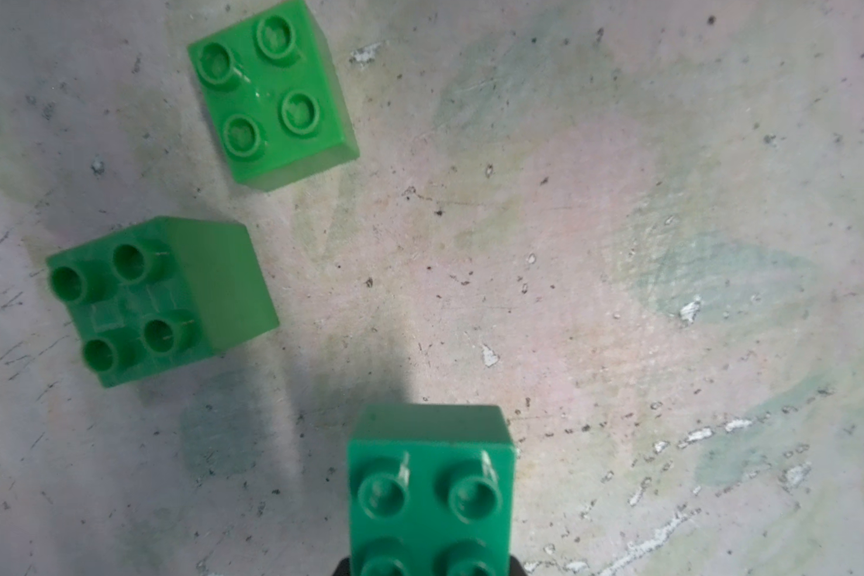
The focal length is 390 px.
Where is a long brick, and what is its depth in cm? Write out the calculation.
Pixel: (429, 528)
Endpoints: (349, 534), (510, 534)
Apparent size = 510 - 349 = 161 px
Real size: about 3.0 cm
Distance from the camera = focal length * real size / apparent size = 390 * 3.0 / 161 = 7.3 cm
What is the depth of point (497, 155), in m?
0.112
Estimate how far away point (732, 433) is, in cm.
12.6
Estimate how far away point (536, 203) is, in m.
0.114
